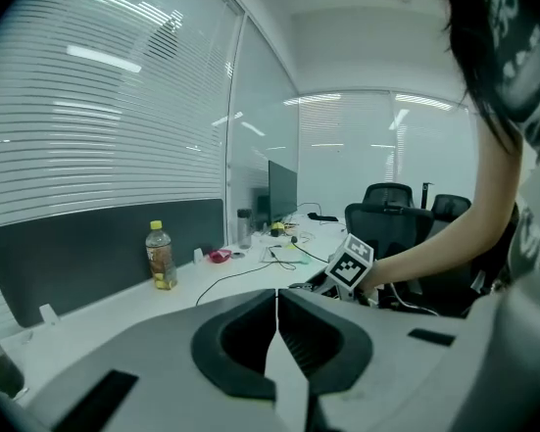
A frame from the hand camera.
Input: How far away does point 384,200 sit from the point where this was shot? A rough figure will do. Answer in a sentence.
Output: From the lens, point 384,200 is about 77 centimeters away.
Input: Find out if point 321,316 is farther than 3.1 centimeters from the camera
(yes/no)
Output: Yes.
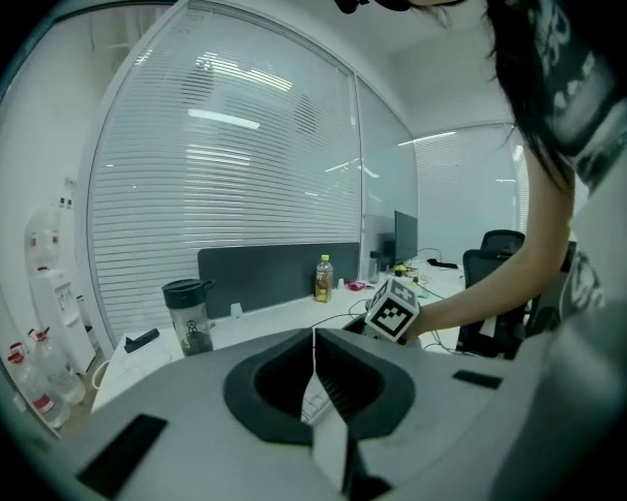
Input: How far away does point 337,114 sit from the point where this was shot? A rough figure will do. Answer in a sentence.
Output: From the lens, point 337,114 is about 77 centimeters away.
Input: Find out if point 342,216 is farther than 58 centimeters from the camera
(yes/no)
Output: Yes.
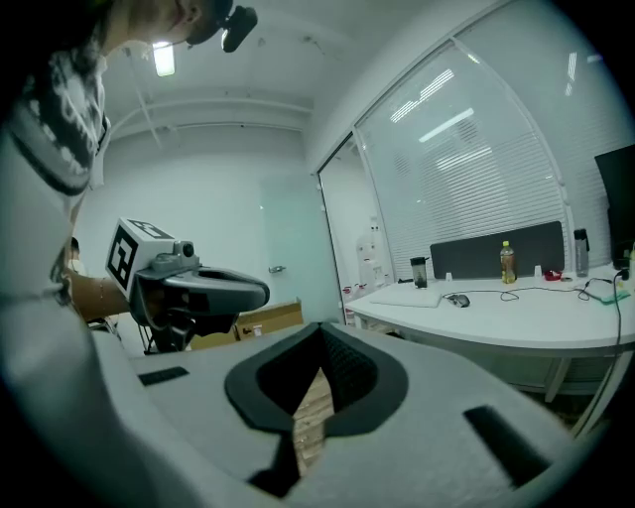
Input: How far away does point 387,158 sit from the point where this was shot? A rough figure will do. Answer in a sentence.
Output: From the lens, point 387,158 is about 111 centimeters away.
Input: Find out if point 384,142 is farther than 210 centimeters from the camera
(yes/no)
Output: No.
